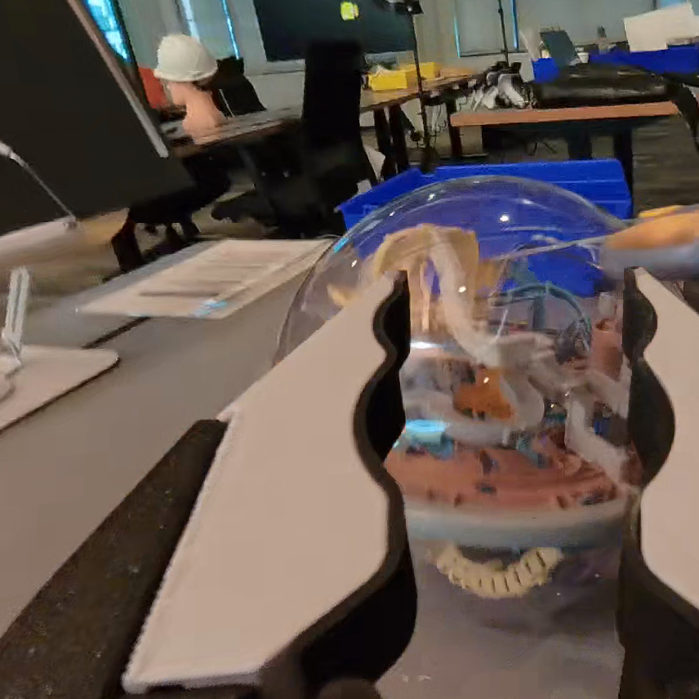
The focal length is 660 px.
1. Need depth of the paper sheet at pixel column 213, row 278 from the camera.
92.0 cm.
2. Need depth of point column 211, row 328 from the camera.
75.2 cm.
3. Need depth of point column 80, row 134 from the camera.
67.0 cm.
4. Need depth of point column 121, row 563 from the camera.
8.1 cm.
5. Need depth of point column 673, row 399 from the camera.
8.7 cm.
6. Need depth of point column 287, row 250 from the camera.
99.1 cm.
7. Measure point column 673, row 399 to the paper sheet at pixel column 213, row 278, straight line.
86.4 cm.
